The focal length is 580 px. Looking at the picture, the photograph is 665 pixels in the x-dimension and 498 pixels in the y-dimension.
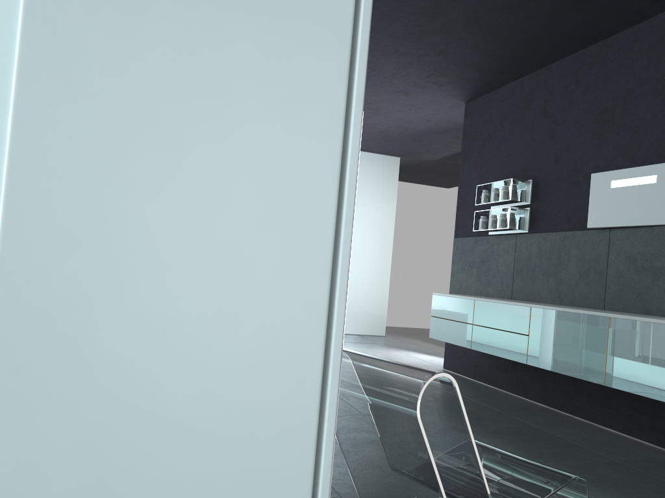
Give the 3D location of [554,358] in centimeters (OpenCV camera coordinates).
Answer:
(192, 84, 497)

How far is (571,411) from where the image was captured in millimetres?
5750

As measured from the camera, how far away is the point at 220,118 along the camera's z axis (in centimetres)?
68

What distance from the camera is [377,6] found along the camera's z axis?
549 cm

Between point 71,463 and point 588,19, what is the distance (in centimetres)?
600

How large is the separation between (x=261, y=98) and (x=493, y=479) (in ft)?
8.47

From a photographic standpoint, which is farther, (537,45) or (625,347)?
(537,45)

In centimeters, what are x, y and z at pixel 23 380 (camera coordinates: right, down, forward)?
(-33, 13, 61)

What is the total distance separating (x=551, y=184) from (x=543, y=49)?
144 cm

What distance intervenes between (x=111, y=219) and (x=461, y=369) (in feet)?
24.5

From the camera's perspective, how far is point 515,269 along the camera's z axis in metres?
6.76

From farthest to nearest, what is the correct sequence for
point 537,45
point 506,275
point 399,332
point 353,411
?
point 399,332 > point 506,275 > point 537,45 > point 353,411

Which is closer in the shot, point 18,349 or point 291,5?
point 18,349

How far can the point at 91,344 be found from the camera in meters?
0.63

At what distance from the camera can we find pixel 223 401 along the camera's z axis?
680mm

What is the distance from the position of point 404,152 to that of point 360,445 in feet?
31.8

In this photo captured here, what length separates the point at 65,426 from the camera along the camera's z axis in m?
0.63

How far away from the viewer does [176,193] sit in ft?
2.17

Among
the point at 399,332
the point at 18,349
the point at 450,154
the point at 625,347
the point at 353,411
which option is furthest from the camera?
the point at 399,332

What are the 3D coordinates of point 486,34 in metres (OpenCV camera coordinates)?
(1.57, -2.33, 5.88)

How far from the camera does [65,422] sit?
0.63 metres

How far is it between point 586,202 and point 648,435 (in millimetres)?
2269

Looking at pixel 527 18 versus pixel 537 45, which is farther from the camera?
pixel 537 45
